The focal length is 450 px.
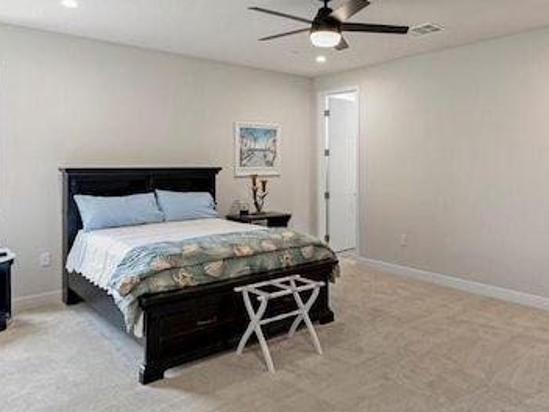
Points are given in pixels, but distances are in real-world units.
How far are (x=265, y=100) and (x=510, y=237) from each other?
3.62 metres

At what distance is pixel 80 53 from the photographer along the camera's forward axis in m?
4.85

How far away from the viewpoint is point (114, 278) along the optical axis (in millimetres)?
3425

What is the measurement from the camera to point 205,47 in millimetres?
5069

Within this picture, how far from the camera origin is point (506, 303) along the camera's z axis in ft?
14.4

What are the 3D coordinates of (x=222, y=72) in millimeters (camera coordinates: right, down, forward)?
(-657, -1748, 5838)

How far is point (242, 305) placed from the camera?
3.61m

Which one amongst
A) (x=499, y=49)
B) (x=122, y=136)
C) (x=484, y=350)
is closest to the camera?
(x=484, y=350)

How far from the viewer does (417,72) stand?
5.14 m

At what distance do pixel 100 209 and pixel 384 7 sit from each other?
326 cm

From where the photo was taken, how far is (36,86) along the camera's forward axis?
4665mm

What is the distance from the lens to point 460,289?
192 inches

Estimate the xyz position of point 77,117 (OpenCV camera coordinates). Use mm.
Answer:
(-2009, -939, 4902)

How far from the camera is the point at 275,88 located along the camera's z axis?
633 cm

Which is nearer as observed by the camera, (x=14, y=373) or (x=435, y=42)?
(x=14, y=373)

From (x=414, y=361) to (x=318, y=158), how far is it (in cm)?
398

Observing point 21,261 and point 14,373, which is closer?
point 14,373

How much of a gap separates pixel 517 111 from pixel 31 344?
4726 mm

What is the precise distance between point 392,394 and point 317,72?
4645 mm

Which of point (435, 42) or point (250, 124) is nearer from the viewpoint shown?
point (435, 42)

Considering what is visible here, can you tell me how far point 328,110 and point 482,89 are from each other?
2576 millimetres

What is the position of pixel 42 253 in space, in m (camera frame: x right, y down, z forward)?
(-2.24, 0.43, 4.87)

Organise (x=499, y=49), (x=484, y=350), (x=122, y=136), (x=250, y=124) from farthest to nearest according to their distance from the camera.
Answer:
(x=250, y=124)
(x=122, y=136)
(x=499, y=49)
(x=484, y=350)
